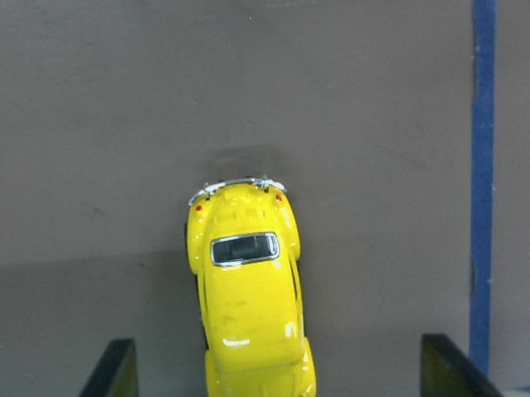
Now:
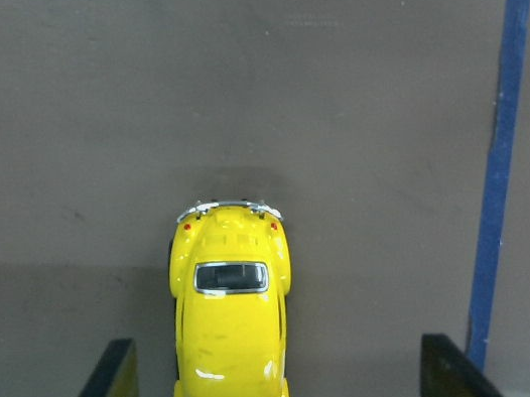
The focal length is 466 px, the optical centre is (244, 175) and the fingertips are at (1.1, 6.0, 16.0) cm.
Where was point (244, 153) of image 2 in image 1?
[243, 134]
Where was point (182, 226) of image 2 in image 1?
[194, 207]
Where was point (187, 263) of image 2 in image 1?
[203, 241]
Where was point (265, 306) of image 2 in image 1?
[279, 271]
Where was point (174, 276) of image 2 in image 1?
[192, 255]
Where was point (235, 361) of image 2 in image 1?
[257, 323]
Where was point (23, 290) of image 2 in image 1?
[55, 286]
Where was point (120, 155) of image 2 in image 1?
[128, 150]
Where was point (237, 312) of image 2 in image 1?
[253, 279]
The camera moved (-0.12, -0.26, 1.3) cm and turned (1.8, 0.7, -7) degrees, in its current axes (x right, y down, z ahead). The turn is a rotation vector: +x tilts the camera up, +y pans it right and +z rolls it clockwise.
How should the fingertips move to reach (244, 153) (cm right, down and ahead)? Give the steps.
Match in image 1: (243, 134)
Lens distortion: small
Corrected for the turn = (243, 134) rotated by (-1.8, -0.7, 7) degrees = (241, 149)
Parallax in y = 149 - 153 = -4 px, too small to triangulate
Depth: about 18.9 cm
Right of the camera = (x - centre x) * depth / focal length = (244 - 244) * 18.9 / 466 = 0.0 cm
Down from the camera = (y - centre y) * depth / focal length = (153 - 175) * 18.9 / 466 = -0.9 cm
Offset = (right, down, depth) - fingertips = (0.0, -0.9, 18.9) - (1.1, 6.0, 16.0) = (-1.1, -6.9, 2.9) cm
Between the fingers? no
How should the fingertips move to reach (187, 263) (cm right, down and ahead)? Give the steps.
Match in image 1: (203, 241)
Lens distortion: small
Corrected for the turn = (203, 241) rotated by (-1.8, -0.7, 7) degrees = (188, 250)
Parallax in y = 250 - 263 = -13 px
Pixels from centre = 250 - 175 = 75 px
Depth = (focal length * move down - pixels from centre * move ahead) / parallax = (466 * (-0.26) - 75 * 1.3) / (-13) = (-121.16 - 97.5) / (-13) = -218.66 / (-13) = 16.8 cm
Right of the camera = (x - centre x) * depth / focal length = (187 - 244) * 16.8 / 466 = -2.1 cm
Down from the camera = (y - centre y) * depth / focal length = (263 - 175) * 16.8 / 466 = 3.2 cm
Offset = (right, down, depth) - fingertips = (-2.1, 3.2, 16.8) - (1.1, 6.0, 16.0) = (-3.2, -2.8, 0.8) cm
Between the fingers? no
